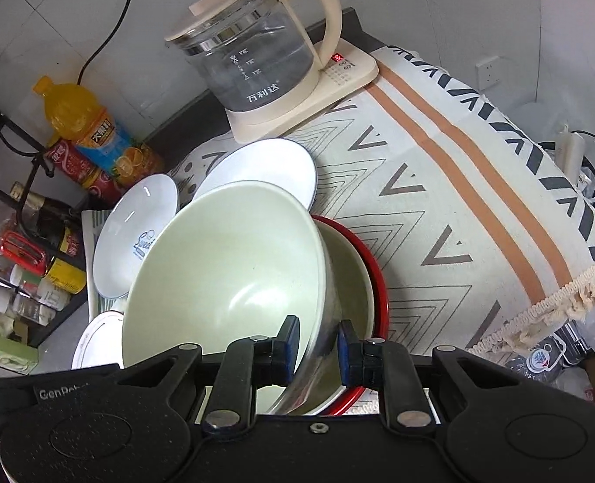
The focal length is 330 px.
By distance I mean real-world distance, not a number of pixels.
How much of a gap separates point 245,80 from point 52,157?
1.198 ft

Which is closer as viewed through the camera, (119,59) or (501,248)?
(501,248)

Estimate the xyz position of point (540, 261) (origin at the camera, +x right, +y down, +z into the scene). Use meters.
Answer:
(0.206, 0.016, 0.219)

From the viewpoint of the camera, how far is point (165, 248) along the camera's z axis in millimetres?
189

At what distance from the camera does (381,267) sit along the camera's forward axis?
28.3cm

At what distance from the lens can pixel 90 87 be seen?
16.53 inches

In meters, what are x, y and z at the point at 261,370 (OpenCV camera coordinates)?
(-0.012, 0.040, 0.094)

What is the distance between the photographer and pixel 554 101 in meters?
0.693

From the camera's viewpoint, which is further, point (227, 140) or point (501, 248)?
point (227, 140)

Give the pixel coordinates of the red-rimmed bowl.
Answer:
(381, 291)

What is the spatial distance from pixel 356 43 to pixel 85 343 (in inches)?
25.50

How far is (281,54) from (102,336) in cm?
44.7

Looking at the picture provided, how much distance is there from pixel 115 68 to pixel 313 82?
1.090 ft

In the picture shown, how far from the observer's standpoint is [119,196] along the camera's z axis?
53.2cm

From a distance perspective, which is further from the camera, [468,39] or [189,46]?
[468,39]

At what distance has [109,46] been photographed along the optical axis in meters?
0.385

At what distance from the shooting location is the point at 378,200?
0.310m

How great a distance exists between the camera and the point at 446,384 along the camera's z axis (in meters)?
0.070
